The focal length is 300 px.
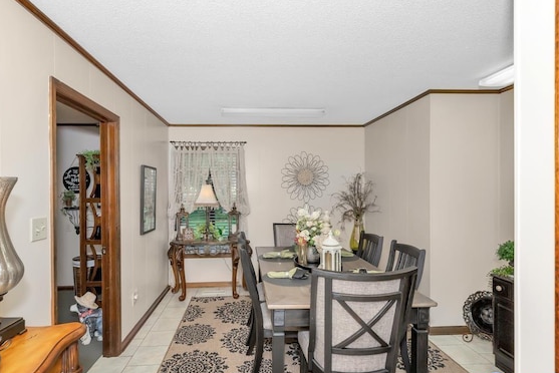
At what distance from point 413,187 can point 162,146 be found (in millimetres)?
3353

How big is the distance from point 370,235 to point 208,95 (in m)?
2.31

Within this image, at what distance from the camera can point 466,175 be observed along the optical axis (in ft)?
10.8

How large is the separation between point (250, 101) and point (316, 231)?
174 centimetres

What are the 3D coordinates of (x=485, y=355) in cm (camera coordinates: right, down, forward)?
(191, 157, 288)

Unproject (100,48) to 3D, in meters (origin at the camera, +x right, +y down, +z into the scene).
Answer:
(-1.30, -1.00, 2.18)

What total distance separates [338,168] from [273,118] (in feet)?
4.49

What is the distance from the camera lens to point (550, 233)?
34.6 inches

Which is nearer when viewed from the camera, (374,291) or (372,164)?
(374,291)

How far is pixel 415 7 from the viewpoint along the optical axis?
5.90ft

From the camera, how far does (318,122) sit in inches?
186

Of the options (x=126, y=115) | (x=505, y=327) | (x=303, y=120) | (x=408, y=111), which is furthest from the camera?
(x=303, y=120)

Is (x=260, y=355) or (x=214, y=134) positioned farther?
(x=214, y=134)

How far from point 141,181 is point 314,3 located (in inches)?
103

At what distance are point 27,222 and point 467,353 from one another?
3683mm

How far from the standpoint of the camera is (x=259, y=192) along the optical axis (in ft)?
15.8

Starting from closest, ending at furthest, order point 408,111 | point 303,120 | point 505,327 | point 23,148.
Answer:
point 23,148, point 505,327, point 408,111, point 303,120

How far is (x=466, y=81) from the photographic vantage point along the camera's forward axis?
9.92 feet

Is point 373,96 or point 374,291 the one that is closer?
point 374,291

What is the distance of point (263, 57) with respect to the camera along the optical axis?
239cm

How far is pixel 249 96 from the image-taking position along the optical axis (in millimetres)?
3363

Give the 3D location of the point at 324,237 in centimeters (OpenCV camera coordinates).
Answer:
(38, 43, 259)

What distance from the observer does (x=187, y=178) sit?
4636 mm
